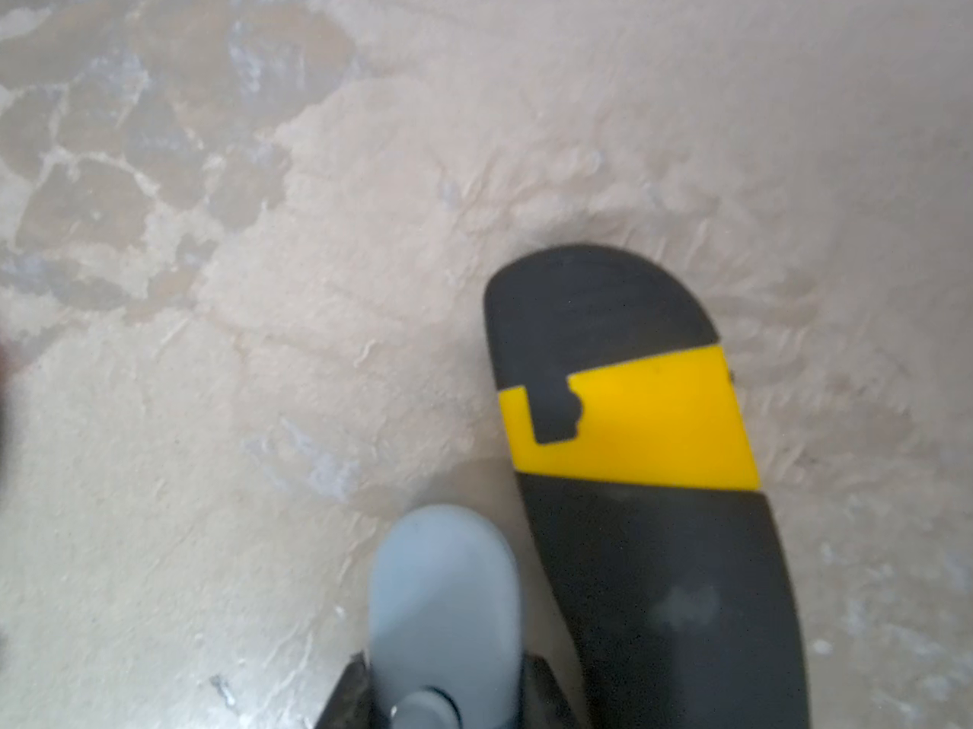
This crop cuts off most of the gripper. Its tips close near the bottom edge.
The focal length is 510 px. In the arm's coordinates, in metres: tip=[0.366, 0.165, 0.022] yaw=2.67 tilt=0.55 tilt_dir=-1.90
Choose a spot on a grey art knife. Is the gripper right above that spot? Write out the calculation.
Grey art knife: pixel (442, 580)
Spot straight below the gripper: (446, 700)
Error right in the picture ≈ 0.000 m
Error up in the picture ≈ 0.022 m
Picture right, in the arm's axes = (cos(yaw), sin(yaw)) = (cos(2.67), sin(2.67)) = (-0.891, 0.454)
Picture up, in the arm's axes = (-sin(yaw), cos(yaw)) = (-0.454, -0.891)
Move = error right × picture right + error up × picture up = 0.000 × (-0.891, 0.454) + 0.022 × (-0.454, -0.891) = (-0.010, -0.020) m
Target = tip + move = (0.366, 0.165) + (-0.010, -0.020) = (0.356, 0.145) m
Length of the move = √((-0.010)² + (-0.020)²) = 0.022 m
Lined up (within 0.02 m)? 0.022 ≥ 0.02, so no
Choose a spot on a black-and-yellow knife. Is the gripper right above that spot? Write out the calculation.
Black-and-yellow knife: pixel (655, 509)
Spot straight below the gripper: (446, 700)
Error right in the picture ≈ 0.034 m
Error up in the picture ≈ 0.035 m
Picture right, in the arm's axes = (cos(yaw), sin(yaw)) = (cos(2.67), sin(2.67)) = (-0.891, 0.454)
Picture up, in the arm's axes = (-sin(yaw), cos(yaw)) = (-0.454, -0.891)
Move = error right × picture right + error up × picture up = 0.034 × (-0.891, 0.454) + 0.035 × (-0.454, -0.891) = (-0.046, -0.016) m
Target = tip + move = (0.366, 0.165) + (-0.046, -0.016) = (0.320, 0.149) m
Length of the move = √((-0.046)² + (-0.016)²) = 0.049 m
Lined up (within 0.02 m)? 0.049 ≥ 0.02, so no
